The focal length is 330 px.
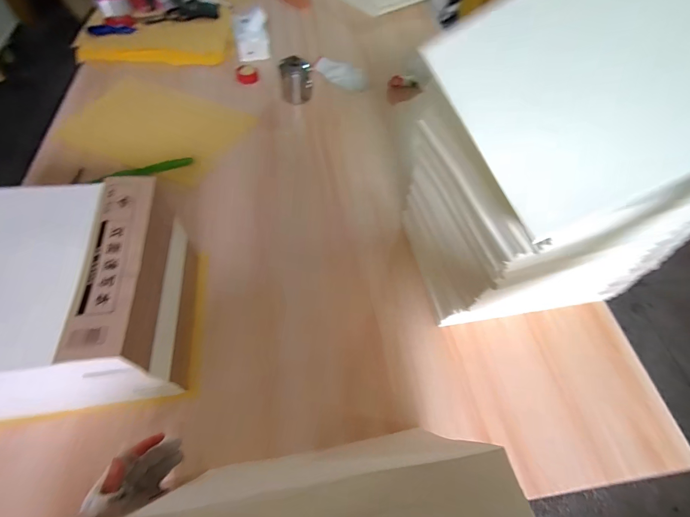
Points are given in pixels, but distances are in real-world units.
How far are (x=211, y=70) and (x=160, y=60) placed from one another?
162 mm

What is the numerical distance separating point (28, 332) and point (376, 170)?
82.8 centimetres

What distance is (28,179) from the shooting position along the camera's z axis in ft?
2.407

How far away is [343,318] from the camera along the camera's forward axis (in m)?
0.619

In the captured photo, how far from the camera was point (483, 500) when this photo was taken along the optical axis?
0.266 metres

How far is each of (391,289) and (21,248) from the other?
0.700m

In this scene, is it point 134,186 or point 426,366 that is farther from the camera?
point 426,366

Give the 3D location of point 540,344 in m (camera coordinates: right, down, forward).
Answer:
(0.373, 0.164, 0.631)

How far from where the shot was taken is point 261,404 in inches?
21.86

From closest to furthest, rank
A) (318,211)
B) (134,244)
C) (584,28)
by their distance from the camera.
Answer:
(134,244) < (584,28) < (318,211)

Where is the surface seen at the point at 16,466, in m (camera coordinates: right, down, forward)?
(-0.470, 0.298, 0.474)

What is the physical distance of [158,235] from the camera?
476 mm

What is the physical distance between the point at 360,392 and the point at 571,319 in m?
0.452

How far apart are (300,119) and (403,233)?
450mm

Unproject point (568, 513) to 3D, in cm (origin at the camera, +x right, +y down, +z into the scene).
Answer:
(79.1, 90.2, 117.1)

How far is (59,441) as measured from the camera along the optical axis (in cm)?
49.4

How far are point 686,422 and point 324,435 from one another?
1669 millimetres

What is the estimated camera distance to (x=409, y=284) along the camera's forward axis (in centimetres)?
66.7

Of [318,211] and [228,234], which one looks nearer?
[228,234]

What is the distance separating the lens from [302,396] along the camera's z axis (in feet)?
1.838

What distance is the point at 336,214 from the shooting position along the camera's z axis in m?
0.784

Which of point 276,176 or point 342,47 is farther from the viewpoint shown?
point 342,47

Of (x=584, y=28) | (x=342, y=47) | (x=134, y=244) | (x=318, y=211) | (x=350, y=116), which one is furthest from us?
(x=342, y=47)
